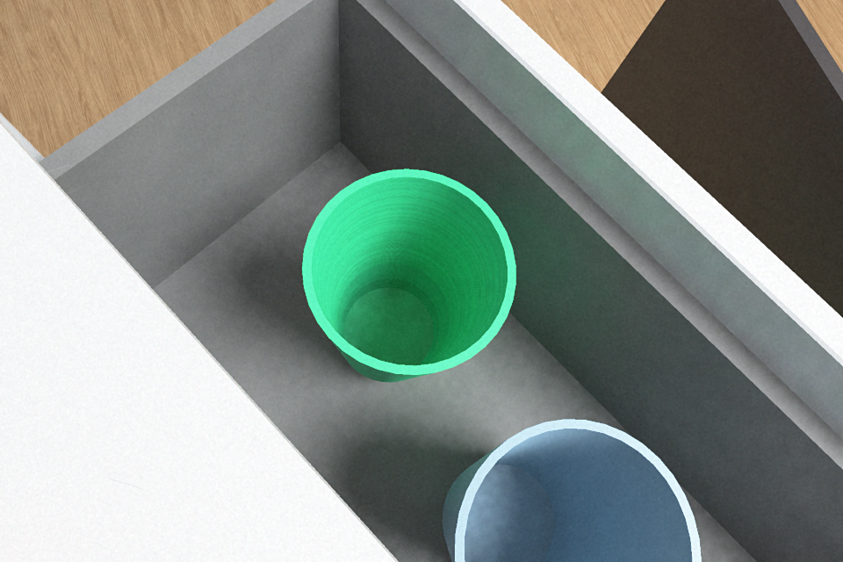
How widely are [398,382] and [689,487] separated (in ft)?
0.498

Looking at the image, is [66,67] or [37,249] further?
[66,67]

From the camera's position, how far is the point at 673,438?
0.931 feet

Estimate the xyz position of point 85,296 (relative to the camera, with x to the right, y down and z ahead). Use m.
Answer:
(-0.078, 0.004, 0.146)

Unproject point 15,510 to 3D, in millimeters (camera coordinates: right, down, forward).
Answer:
(-86, 48, 133)

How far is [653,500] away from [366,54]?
19.9cm

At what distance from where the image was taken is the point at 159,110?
210 millimetres

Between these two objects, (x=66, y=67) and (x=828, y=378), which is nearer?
(x=828, y=378)

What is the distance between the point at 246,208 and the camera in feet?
1.050

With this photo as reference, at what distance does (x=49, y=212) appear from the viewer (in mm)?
151

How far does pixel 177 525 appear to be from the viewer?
136 millimetres

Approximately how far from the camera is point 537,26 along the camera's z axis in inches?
72.41

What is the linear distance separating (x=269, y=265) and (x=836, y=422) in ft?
0.813

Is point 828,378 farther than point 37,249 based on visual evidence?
Yes

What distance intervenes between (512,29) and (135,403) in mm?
153

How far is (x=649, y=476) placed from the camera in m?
0.216

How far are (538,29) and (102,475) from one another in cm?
191.4

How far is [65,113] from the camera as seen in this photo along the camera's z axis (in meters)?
1.595

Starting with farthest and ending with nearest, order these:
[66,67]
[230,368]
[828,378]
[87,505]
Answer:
[66,67] > [230,368] > [828,378] > [87,505]

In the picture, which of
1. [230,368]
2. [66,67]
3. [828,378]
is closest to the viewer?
[828,378]

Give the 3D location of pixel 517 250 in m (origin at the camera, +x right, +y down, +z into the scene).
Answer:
(0.041, -0.013, 0.271)

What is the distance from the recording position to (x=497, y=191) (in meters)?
0.248

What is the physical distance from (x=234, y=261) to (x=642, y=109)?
813 mm
